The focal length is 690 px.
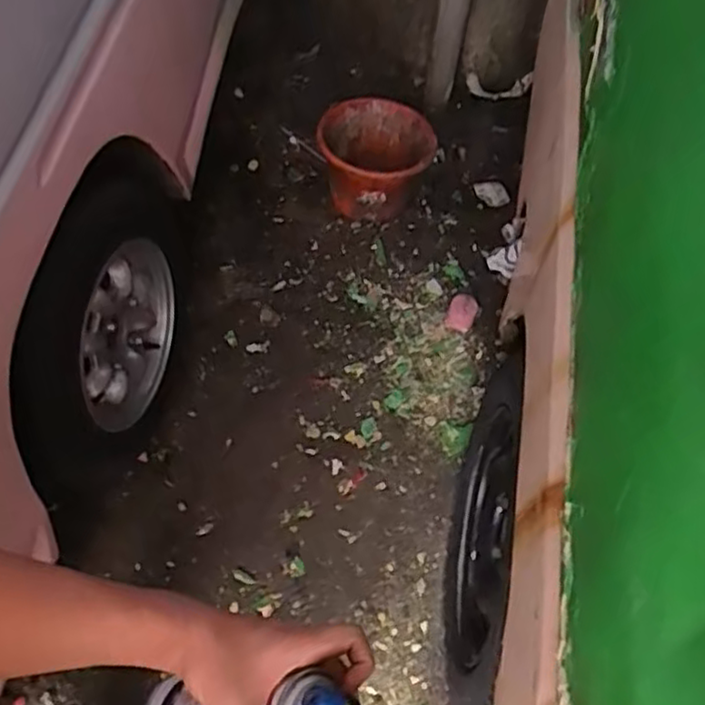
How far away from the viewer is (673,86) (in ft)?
1.630

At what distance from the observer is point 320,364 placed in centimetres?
145.9

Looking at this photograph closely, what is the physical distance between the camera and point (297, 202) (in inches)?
66.54

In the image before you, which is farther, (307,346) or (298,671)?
(307,346)

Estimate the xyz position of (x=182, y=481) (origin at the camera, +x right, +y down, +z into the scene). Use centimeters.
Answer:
(-32.6, 24.8, 132.3)

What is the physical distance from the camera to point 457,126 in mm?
1832

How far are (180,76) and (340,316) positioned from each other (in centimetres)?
58.7

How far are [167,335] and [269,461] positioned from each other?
0.310 metres

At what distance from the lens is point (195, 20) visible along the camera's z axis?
120.7cm

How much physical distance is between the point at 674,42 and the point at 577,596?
0.414 m

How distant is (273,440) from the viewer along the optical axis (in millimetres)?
1368

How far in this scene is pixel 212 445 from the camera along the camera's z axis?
1.365m

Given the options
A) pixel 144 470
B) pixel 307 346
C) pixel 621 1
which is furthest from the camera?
pixel 307 346

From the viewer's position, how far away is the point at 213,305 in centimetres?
151.1

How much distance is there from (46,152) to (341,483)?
790 millimetres

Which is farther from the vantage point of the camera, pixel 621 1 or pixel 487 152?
pixel 487 152

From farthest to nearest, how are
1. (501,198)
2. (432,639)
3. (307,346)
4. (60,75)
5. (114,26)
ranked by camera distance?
(501,198) → (307,346) → (432,639) → (114,26) → (60,75)

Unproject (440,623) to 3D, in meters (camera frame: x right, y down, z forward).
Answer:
(0.155, 0.480, 1.222)

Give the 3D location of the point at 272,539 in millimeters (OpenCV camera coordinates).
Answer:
(-150, 348, 1289)

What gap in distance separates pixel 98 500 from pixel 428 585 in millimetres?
629

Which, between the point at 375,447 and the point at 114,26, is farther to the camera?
the point at 375,447

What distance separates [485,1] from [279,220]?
0.732 m

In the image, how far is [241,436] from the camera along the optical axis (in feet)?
4.521
